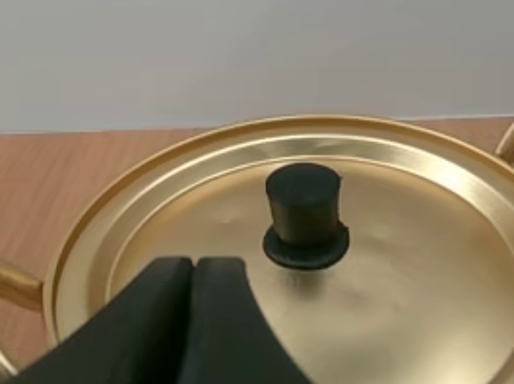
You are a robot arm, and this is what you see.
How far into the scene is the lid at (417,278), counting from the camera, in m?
The distance from the camera to the lid at (417,278) is 0.225 m.

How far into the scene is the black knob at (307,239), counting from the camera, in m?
The distance from the camera to the black knob at (307,239) is 0.231 m.

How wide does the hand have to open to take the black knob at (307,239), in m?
The true width of the black knob at (307,239) is 0.020 m.

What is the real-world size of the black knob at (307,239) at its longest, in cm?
Measured along its longest side, the black knob at (307,239) is about 3.2 cm.

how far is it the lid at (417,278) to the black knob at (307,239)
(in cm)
The distance from the lid at (417,278) to the black knob at (307,239) is 3.5 cm.

